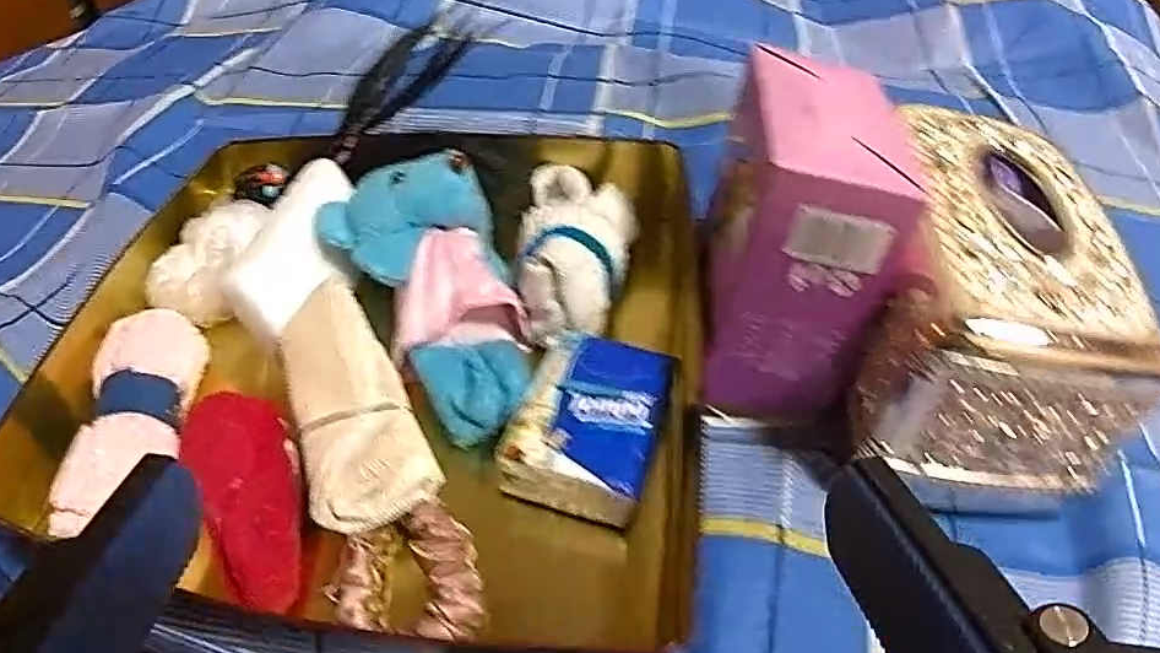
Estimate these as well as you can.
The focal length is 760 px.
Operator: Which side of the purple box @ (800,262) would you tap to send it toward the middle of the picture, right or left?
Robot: right
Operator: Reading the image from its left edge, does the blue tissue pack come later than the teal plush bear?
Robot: yes
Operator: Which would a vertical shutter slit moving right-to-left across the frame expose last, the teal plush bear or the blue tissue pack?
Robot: the teal plush bear
